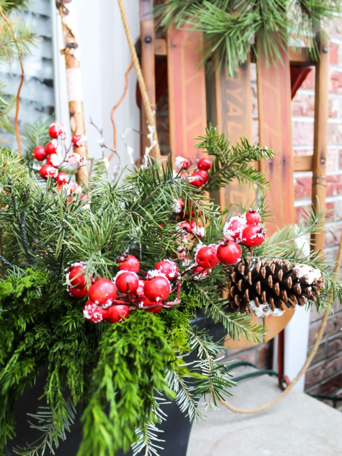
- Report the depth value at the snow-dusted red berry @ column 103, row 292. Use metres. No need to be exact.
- 0.43 m.
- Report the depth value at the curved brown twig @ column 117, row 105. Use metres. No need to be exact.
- 0.82 m.
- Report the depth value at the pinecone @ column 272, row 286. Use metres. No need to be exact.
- 0.56 m.
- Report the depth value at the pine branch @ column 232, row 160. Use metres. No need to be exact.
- 0.64 m.
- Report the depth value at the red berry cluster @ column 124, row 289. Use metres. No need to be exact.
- 0.46 m.
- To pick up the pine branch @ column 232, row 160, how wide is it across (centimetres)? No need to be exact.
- Best guess: 7 cm.
